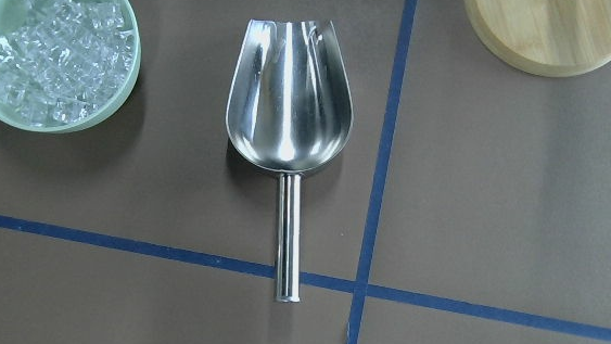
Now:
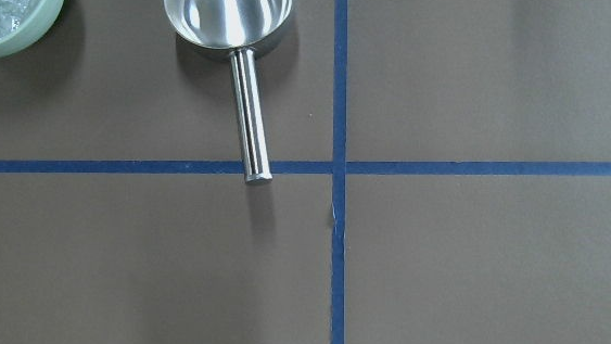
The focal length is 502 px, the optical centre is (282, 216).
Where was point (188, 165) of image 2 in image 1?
[219, 260]
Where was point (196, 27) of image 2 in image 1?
[251, 139]
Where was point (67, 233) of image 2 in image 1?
[93, 305]
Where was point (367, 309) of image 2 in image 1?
out of view
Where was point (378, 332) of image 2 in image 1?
out of view
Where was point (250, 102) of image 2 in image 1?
[290, 225]
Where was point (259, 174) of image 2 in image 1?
[289, 297]
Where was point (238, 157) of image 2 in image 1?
[267, 262]
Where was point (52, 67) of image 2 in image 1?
[108, 145]
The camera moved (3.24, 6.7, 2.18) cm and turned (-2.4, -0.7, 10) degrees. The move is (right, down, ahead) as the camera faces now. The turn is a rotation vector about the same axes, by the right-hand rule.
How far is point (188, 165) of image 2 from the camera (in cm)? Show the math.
In image 1: (219, 260)
Lens distortion: small
Without the rotation = (219, 260) rotated by (2.4, 0.7, -10) degrees = (232, 249)
Shift in y = 249 - 165 = 84 px
Pixels from centre = 249 - 216 = 33 px
Depth = (focal length * move down - pixels from centre * move ahead) / shift = (502 * 6.7 - 33 * 2.18) / 84 = (3363.4 - 71.94) / 84 = 3291.46 / 84 = 39.2 cm
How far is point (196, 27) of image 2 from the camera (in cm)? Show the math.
In image 1: (251, 139)
Lens distortion: small
Without the rotation = (251, 139) rotated by (2.4, 0.7, -10) degrees = (242, 124)
Shift in y = 124 - 27 = 97 px
Pixels from centre = 124 - 216 = -92 px
Depth = (focal length * move down - pixels from centre * move ahead) / shift = (502 * 6.7 - (-92) * 2.18) / 97 = (3363.4 - (-200.56)) / 97 = 3563.96 / 97 = 36.7 cm
